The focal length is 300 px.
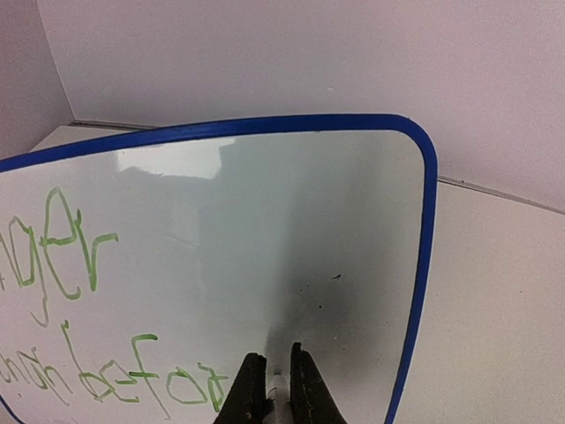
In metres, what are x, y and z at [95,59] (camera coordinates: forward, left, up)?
(0.489, 0.367, 0.312)

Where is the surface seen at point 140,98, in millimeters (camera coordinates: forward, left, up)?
(530, 266, 225)

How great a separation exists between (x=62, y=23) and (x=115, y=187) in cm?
64.1

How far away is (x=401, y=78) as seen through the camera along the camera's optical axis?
35.3cm

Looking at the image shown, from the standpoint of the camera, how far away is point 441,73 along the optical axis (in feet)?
1.070

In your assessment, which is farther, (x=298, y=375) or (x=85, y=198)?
(x=85, y=198)

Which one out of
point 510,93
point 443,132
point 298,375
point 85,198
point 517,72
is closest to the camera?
point 298,375

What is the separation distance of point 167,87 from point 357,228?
495 mm

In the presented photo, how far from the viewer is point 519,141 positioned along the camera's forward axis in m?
0.334

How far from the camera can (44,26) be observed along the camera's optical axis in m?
0.455

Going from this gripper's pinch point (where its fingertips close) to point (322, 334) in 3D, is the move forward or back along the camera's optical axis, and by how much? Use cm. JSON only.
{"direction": "forward", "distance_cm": 3.5}

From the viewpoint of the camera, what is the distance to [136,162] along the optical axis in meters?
0.105

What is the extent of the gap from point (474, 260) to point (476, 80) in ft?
0.749

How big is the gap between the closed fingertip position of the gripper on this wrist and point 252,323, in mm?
34

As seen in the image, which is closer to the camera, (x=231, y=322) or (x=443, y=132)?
(x=231, y=322)

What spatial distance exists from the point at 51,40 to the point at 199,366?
0.746 m

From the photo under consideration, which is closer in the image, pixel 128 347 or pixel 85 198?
pixel 85 198

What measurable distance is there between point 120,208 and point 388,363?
5.74 inches

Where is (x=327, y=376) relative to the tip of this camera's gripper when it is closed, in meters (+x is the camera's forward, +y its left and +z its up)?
(0.043, -0.023, -0.031)

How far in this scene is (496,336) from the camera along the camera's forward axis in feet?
0.753

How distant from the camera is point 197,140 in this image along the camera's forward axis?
0.341 ft

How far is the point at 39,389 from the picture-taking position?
5.49 inches

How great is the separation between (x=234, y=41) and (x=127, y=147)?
36.9 centimetres

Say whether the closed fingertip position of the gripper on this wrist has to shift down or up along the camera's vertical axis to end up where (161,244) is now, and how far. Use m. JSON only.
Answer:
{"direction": "up", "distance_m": 0.039}

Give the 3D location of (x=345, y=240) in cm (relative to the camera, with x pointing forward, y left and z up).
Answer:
(11.7, -2.7, -1.1)

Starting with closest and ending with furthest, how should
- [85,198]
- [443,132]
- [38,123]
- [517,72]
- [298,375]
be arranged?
[298,375], [85,198], [517,72], [443,132], [38,123]

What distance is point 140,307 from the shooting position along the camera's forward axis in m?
0.122
